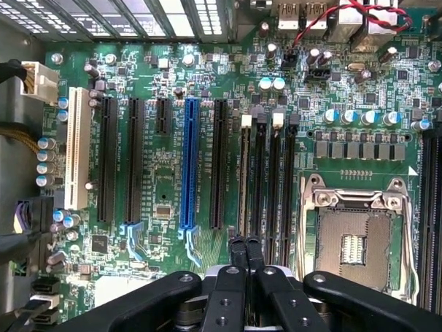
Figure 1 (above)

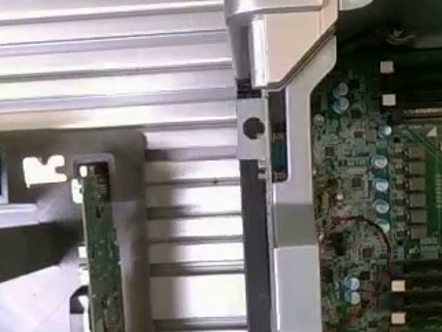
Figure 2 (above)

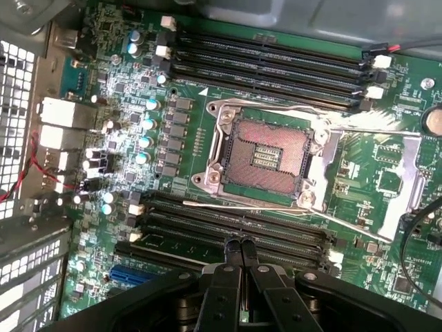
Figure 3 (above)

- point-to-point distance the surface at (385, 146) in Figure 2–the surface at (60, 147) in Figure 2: 22.0 centimetres.
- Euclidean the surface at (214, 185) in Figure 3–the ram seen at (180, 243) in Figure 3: 5.0 centimetres.
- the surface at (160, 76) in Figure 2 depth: 38.3 centimetres.
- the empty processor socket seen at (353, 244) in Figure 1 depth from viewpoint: 19.6 centimetres.
